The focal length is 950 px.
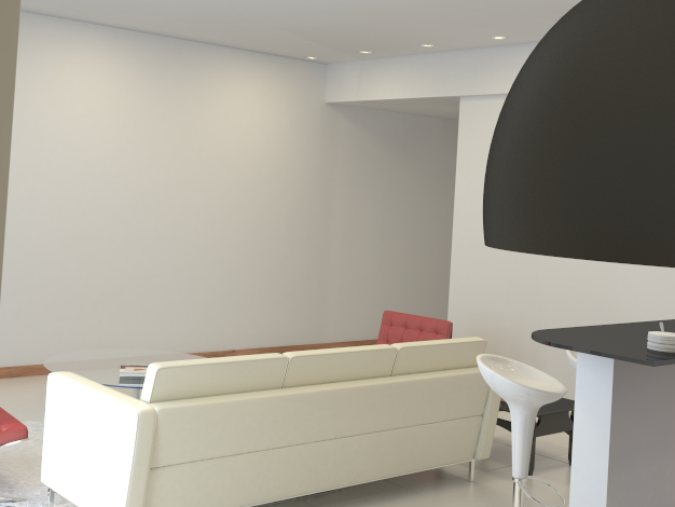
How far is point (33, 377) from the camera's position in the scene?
8.54 meters

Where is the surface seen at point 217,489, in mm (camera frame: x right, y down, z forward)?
(-592, 1154, 4829)

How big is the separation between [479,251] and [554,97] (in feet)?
25.1

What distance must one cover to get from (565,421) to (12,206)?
4.94 m

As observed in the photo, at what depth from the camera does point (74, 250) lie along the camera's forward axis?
872 centimetres

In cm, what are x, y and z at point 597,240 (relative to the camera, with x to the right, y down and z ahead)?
(34, -2, 124)

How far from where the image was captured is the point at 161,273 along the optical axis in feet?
30.6

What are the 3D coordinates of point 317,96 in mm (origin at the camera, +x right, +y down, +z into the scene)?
(-219, -1723, 10379)

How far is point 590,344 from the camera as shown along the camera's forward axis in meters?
3.97

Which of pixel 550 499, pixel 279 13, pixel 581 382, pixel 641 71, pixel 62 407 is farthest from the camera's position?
pixel 279 13

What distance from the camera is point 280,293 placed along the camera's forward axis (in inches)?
405

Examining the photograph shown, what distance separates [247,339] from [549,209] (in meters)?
8.91

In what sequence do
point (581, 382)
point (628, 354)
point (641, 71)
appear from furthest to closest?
point (581, 382) → point (628, 354) → point (641, 71)

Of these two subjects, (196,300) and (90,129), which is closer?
(90,129)

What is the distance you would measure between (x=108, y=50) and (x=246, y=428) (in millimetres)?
5052

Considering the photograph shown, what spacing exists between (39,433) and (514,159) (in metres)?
5.95

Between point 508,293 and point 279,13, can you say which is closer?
point 279,13

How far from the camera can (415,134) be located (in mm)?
11403

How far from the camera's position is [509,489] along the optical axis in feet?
19.9

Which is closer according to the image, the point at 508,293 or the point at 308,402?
the point at 308,402

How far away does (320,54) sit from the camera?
384 inches

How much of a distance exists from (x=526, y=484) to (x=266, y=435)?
2068 millimetres

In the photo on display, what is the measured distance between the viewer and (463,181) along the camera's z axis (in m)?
9.03
